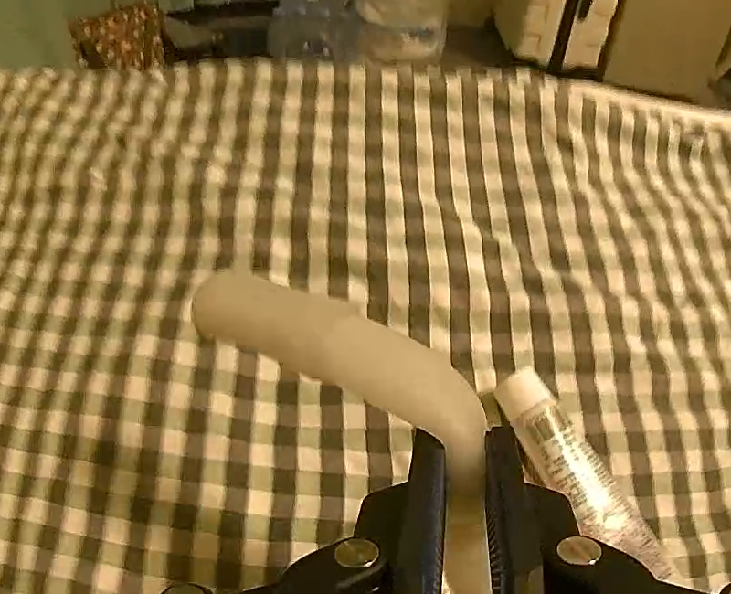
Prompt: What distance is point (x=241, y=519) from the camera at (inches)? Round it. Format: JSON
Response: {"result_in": 8}

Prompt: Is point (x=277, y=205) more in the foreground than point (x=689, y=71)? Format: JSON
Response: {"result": true}

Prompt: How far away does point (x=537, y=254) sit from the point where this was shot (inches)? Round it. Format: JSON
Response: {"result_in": 11}

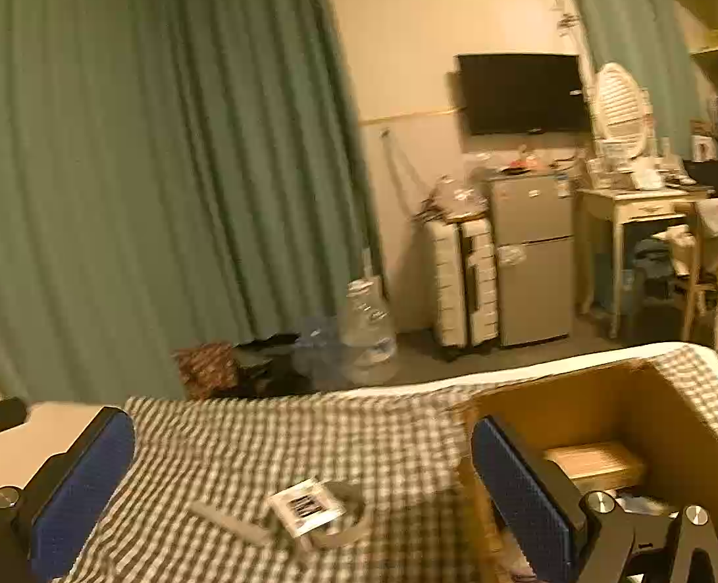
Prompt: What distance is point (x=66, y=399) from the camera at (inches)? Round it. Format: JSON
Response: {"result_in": 37}

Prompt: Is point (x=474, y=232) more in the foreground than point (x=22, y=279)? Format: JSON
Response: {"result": false}

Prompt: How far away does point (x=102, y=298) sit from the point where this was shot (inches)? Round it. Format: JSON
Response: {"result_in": 47}

